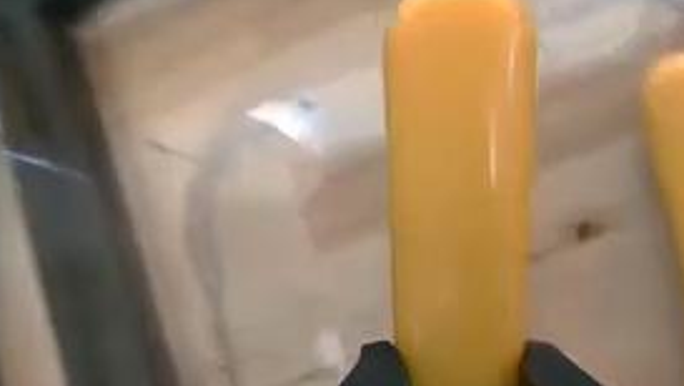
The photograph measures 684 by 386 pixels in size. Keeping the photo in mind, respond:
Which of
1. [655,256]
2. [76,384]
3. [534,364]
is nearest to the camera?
[534,364]

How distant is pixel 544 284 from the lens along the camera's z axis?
0.183m

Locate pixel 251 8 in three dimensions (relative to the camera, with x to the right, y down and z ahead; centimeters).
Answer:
(-2.4, -4.9, 22.3)

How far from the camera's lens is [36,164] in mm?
230

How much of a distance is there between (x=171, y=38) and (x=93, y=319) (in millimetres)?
81

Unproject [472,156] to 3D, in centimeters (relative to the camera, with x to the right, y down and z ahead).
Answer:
(1.6, -0.4, 10.0)

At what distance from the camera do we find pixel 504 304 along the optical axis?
0.329 feet

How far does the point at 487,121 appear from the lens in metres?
0.100

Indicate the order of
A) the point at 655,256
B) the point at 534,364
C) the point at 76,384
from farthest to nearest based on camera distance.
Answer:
1. the point at 76,384
2. the point at 655,256
3. the point at 534,364

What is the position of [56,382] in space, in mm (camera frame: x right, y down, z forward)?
(-79, 53, 225)

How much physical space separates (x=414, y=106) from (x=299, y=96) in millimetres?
116

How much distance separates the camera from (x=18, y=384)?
22.8cm

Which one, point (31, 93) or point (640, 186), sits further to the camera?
point (31, 93)

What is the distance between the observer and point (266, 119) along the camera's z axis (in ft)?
0.716

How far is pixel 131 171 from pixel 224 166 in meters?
0.029

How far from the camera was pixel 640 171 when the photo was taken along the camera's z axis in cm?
18.1

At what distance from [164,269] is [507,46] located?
0.489 feet

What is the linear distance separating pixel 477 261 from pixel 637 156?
0.321 ft

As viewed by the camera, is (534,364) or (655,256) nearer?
(534,364)

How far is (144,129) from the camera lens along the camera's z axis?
0.762ft

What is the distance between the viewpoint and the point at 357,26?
21.1 centimetres

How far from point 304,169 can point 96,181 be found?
0.060 meters

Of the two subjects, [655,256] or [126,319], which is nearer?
[655,256]
